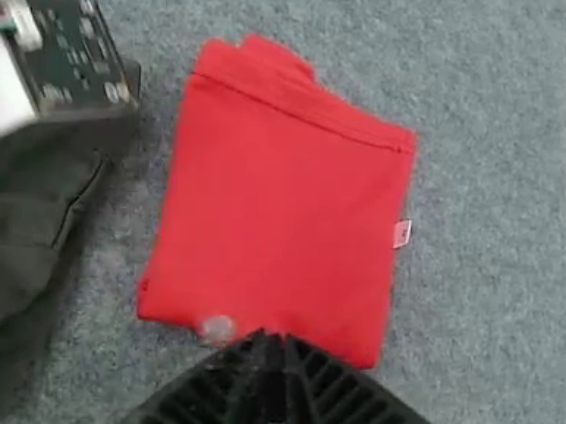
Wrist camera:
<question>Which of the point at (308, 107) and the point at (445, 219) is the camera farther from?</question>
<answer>The point at (445, 219)</answer>
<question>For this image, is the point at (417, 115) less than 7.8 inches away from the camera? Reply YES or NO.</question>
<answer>NO</answer>
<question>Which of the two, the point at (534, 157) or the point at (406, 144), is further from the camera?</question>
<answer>The point at (534, 157)</answer>
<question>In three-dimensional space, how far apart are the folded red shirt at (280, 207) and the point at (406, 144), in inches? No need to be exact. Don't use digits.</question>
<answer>Four inches</answer>
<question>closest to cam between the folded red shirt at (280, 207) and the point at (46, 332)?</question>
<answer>The point at (46, 332)</answer>
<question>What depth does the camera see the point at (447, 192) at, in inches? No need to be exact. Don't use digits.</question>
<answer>Nineteen inches</answer>
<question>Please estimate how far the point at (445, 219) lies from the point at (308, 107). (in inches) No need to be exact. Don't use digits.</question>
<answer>Six inches</answer>
